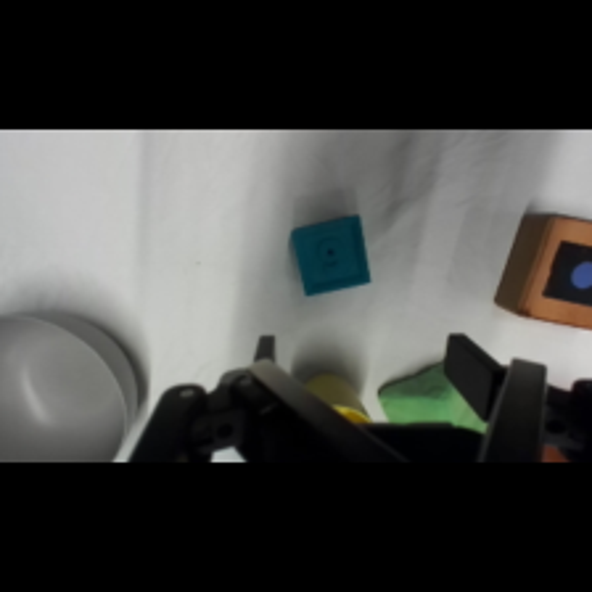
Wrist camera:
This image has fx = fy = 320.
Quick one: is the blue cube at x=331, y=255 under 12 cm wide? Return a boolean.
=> True
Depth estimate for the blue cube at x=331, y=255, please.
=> 26.0 cm.
